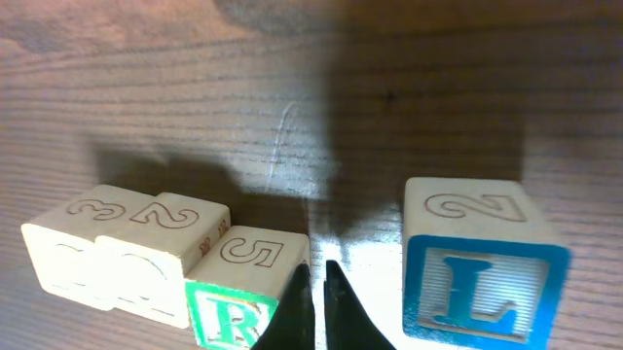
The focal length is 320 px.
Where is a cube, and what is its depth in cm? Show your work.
Location: (178, 225)
Edge pixels: (129, 312), (178, 196)
Size in the image = √((178 − 129)² + (312 − 196)²) = 126 px
True size ≈ 4.1 cm
Distance = focal length × true size ÷ size in the image = 320 × 4.1 ÷ 126 = 10.4 cm
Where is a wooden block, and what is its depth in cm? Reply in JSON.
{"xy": [485, 253], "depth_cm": 6.3}
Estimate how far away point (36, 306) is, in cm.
18.0
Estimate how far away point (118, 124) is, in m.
0.113
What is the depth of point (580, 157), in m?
0.079
